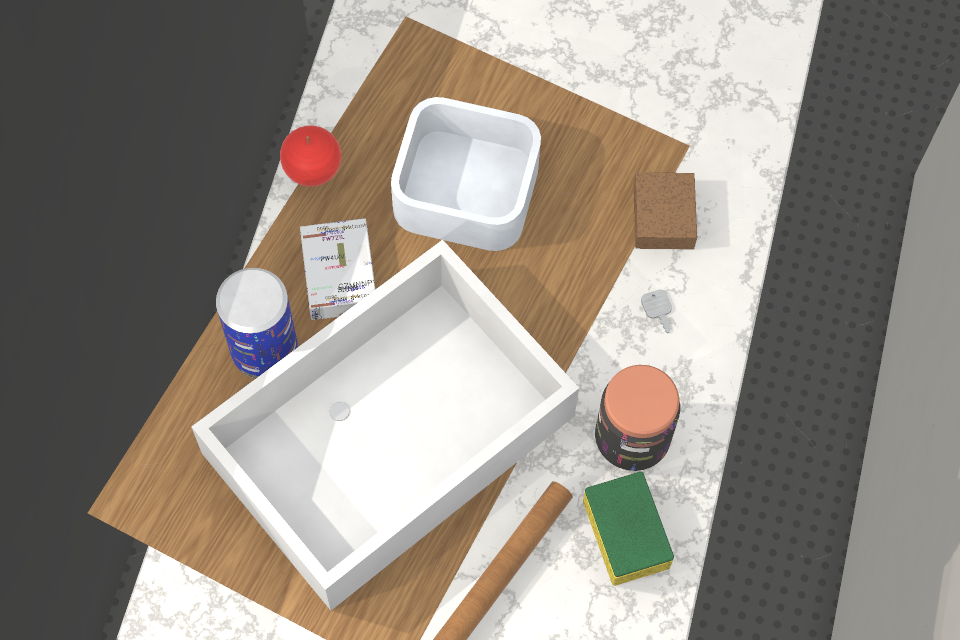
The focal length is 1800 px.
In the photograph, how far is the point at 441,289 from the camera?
179.1 centimetres

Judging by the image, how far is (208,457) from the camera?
1.697 meters

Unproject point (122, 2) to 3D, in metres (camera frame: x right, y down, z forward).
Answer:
(-0.403, -0.358, 2.024)

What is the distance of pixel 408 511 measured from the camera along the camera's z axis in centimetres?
162.4

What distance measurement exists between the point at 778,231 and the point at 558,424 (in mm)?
1225

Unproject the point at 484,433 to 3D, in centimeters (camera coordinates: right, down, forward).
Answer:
(0.4, 10.9, 173.1)

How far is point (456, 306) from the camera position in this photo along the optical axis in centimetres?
178.4

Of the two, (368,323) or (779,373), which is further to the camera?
(779,373)

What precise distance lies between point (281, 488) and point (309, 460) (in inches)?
1.50

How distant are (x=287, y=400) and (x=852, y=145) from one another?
146.6 cm

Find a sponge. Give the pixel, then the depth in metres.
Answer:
(628, 528), 1.660 metres

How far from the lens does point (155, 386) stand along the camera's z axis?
2556 millimetres

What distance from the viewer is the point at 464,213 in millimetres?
1762

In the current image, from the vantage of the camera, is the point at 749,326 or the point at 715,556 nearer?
the point at 749,326

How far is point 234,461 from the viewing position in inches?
64.60

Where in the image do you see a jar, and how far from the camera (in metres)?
(637, 417), 1.632 metres

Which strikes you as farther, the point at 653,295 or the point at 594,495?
the point at 653,295

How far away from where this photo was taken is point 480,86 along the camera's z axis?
188.8 cm

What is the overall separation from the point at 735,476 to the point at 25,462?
1.102 meters
